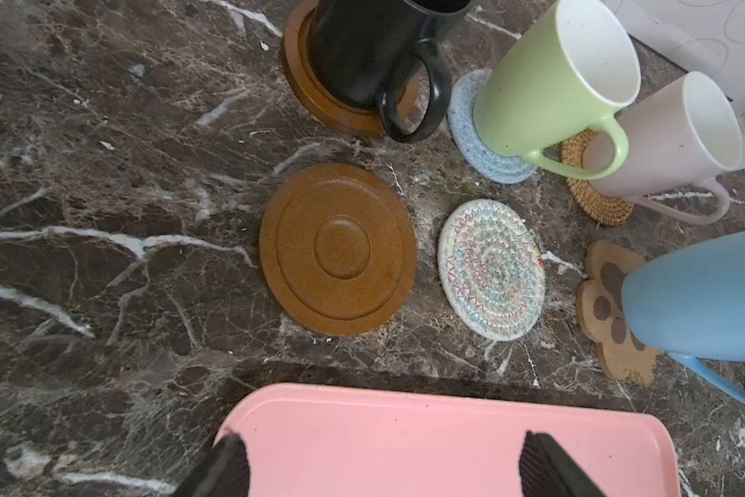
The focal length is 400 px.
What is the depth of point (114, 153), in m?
0.226
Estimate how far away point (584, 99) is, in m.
0.260
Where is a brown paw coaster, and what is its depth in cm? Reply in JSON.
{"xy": [627, 358], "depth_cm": 36.1}
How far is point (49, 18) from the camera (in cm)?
22.8
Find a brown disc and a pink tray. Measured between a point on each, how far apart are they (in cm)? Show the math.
Brown disc: at (336, 232), depth ≈ 26.6 cm
Pink tray: at (386, 496), depth ≈ 24.3 cm
Gap across the image ≈ 15.4 cm
Depth gap = 26.6 − 24.3 = 2.3 cm
Distance = √(gap across the image² + depth gap²) = √(15.4² + 2.3²) = 15.6 cm
